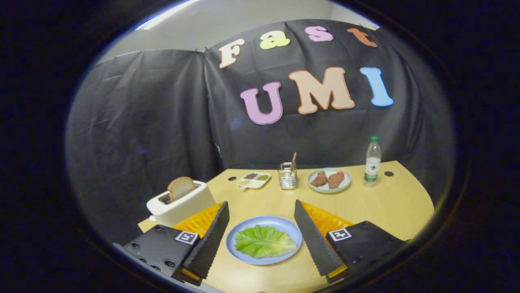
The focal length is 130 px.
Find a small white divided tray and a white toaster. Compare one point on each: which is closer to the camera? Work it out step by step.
Small white divided tray: at (254, 180), depth ≈ 69.8 cm
White toaster: at (185, 207), depth ≈ 27.9 cm
Depths: 27.9 < 69.8
Answer: white toaster
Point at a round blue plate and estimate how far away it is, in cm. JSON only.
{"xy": [265, 220], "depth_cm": 36.6}
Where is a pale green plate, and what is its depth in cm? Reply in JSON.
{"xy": [325, 190], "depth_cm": 47.2}
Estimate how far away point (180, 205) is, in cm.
26.6
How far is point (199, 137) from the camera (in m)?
0.97
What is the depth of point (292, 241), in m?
0.26
